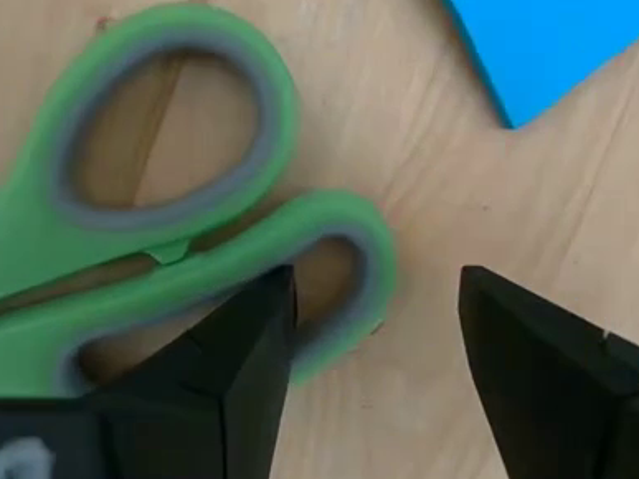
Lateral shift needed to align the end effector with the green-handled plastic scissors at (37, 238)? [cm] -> left by 5.8
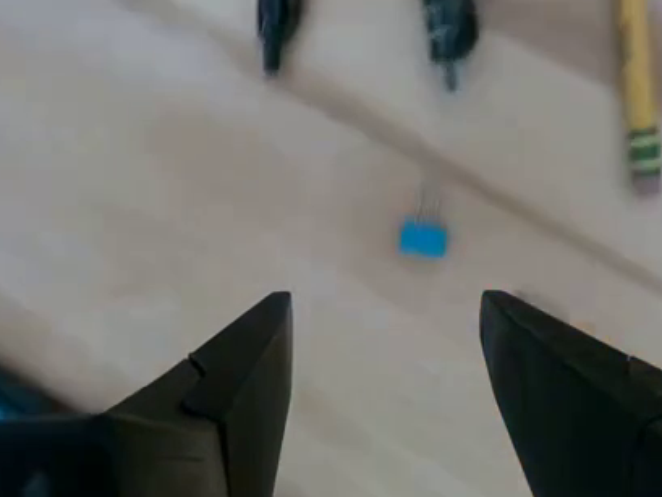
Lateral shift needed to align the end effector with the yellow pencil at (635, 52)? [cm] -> right by 7.3
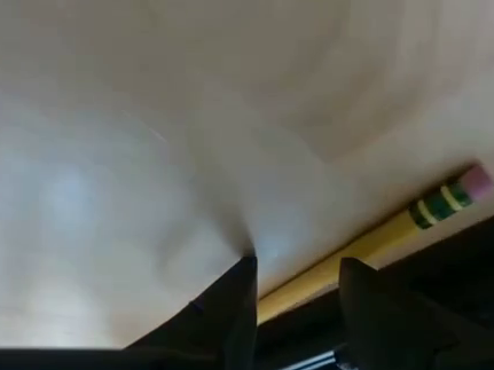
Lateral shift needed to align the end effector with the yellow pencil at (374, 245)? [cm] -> right by 2.2
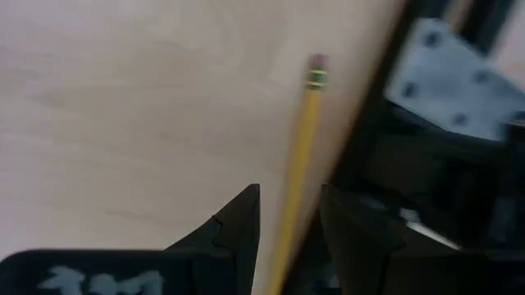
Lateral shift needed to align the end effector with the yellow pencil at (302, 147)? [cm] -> right by 1.4
